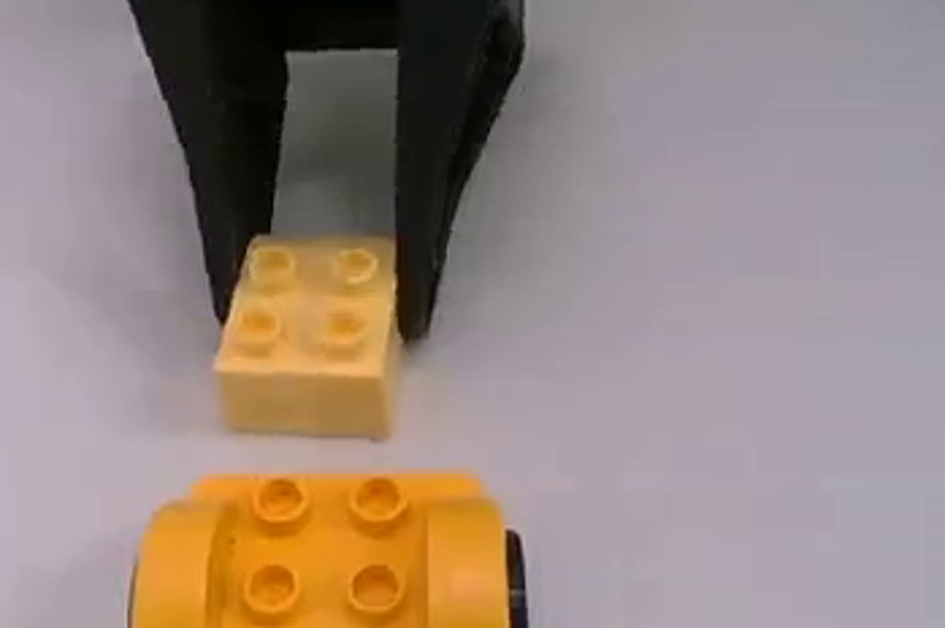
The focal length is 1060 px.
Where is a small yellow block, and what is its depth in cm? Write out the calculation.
Location: (307, 364)
Edges: (305, 435), (310, 240)
Apparent span = √((310 - 305)² + (435 - 240)²) = 195 px
Physical span ≈ 3.9 cm
Depth = focal length · physical span / apparent span = 1060 · 3.9 / 195 = 21.2 cm
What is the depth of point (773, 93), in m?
0.263
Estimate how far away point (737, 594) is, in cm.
18.2
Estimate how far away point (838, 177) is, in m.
0.243
